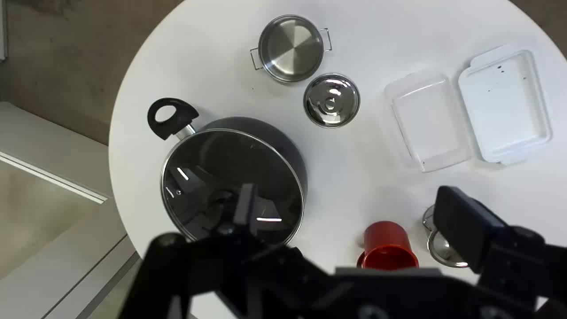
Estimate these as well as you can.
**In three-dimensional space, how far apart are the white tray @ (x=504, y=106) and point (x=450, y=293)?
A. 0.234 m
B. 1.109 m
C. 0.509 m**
C

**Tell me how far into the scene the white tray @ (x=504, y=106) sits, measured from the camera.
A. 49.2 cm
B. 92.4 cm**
A

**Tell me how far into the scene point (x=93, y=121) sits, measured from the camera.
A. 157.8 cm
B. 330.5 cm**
A

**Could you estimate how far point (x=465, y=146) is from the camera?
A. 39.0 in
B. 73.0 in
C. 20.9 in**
C

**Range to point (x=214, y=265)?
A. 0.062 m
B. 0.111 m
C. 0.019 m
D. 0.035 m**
B

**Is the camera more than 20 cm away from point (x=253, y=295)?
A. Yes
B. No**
B

